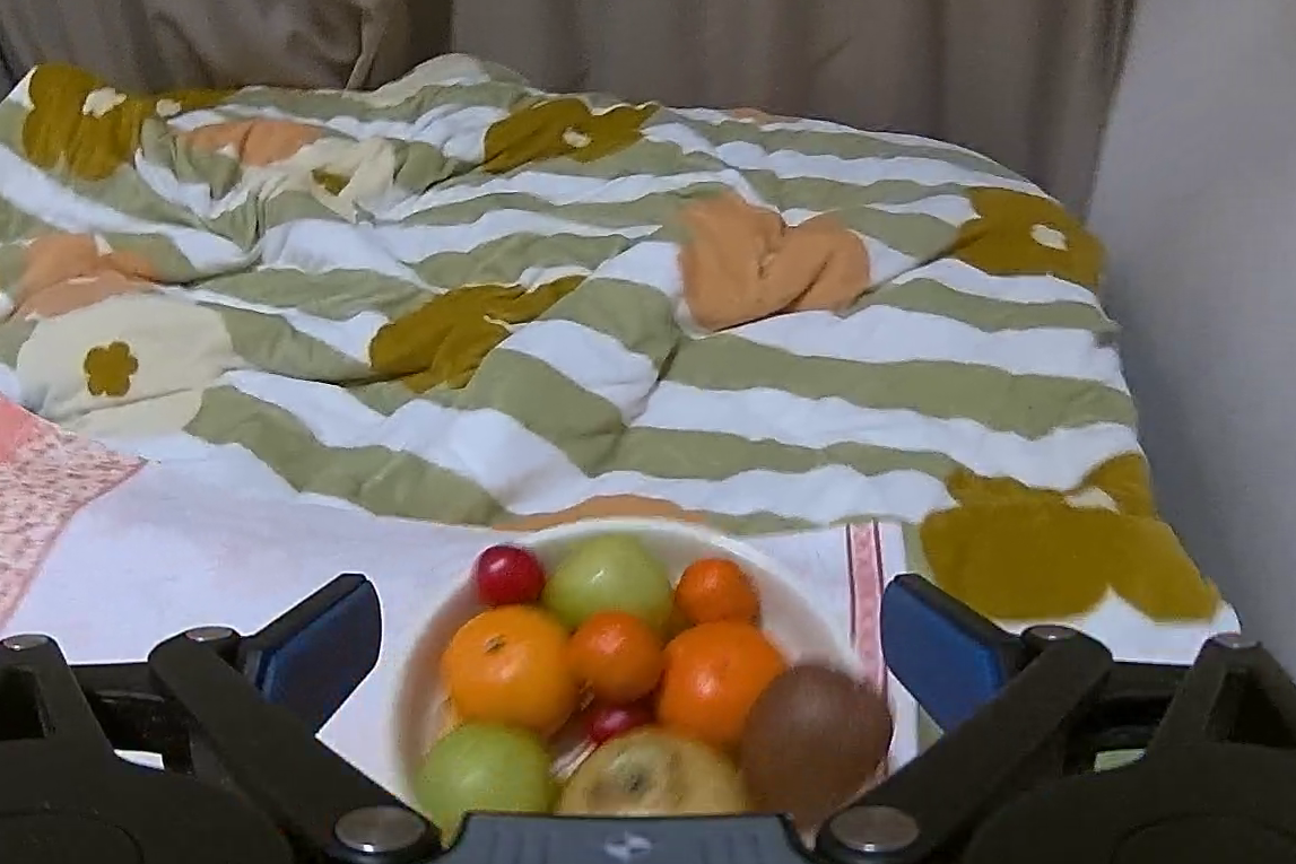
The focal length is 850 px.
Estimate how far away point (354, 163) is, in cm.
110.6
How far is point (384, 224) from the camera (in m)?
1.021
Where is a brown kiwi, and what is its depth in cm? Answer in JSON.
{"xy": [814, 742], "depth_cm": 27.7}
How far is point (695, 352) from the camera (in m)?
0.846
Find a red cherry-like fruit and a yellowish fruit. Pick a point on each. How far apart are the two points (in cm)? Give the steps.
Red cherry-like fruit: pixel (509, 573), depth: about 36.0 cm
Yellowish fruit: pixel (650, 776), depth: about 27.0 cm
Difference across the image: about 8.0 cm
Depth difference = 36.0 - 27.0 = 9.0 cm
Distance = sqrt(difference across the image^2 + depth difference^2) = sqrt(8.0^2 + 9.0^2) = 12.0 cm
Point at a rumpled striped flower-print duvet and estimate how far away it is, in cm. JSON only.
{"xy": [501, 324], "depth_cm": 82.0}
